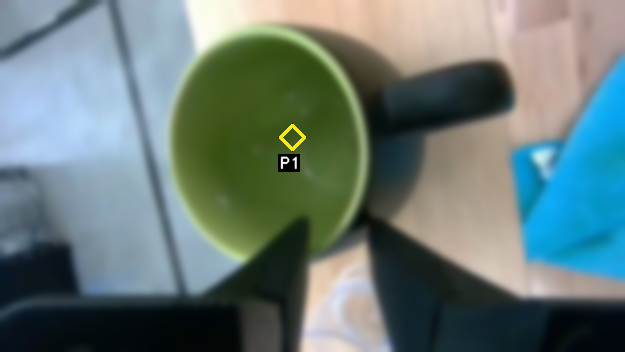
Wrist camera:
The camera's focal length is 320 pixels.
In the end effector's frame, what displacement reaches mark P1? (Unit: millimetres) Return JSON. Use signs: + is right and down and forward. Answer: {"right_mm": -22, "down_mm": -20, "forward_mm": 63}
